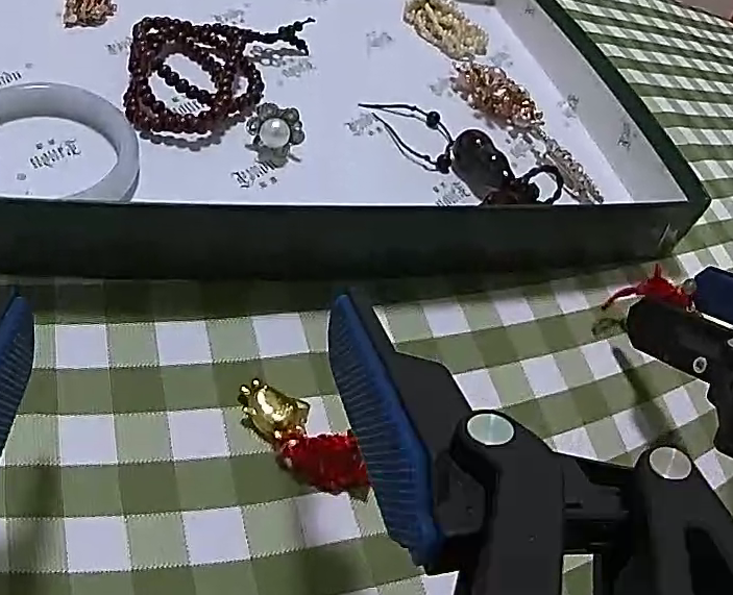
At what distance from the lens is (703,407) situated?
0.743 feet

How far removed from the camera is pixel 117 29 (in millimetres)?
249

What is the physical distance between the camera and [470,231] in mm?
204

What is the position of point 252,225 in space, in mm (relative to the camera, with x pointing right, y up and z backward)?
(-31, 19, -171)

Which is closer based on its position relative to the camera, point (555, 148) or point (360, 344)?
point (360, 344)

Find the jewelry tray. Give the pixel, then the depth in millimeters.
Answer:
(244, 239), 175 millimeters

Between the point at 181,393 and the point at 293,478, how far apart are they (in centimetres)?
3.8

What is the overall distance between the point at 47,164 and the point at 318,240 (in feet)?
0.32

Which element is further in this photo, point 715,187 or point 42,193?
point 715,187

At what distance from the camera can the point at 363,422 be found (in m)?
0.11

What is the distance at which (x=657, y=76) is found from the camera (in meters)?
0.40

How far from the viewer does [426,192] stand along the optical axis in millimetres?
245

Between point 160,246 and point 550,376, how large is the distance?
0.439 feet

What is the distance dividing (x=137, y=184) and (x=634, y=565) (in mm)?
186

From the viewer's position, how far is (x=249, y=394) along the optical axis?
171mm

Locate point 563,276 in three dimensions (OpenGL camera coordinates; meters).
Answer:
(0.077, 0.005, -0.244)

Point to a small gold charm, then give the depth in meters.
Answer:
(272, 402), 0.170 meters

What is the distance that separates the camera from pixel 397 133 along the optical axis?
0.26m

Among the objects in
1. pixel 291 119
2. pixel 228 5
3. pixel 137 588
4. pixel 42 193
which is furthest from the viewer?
pixel 228 5
